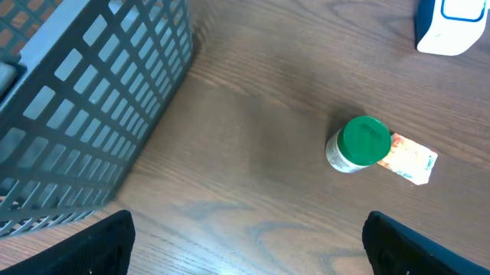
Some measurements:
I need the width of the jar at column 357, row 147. 62 mm
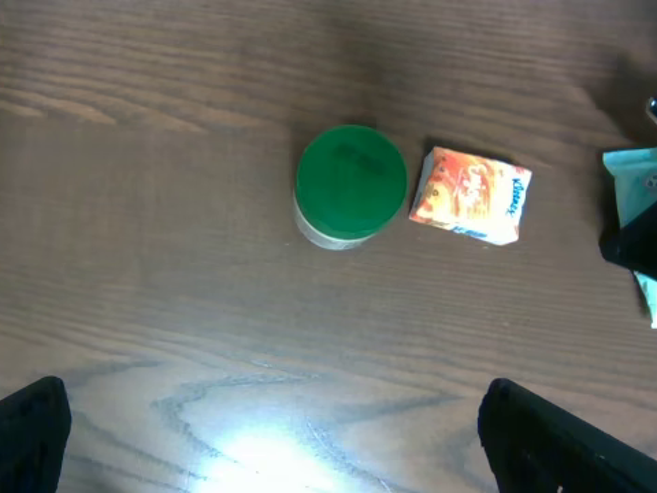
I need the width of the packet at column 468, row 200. 71 mm
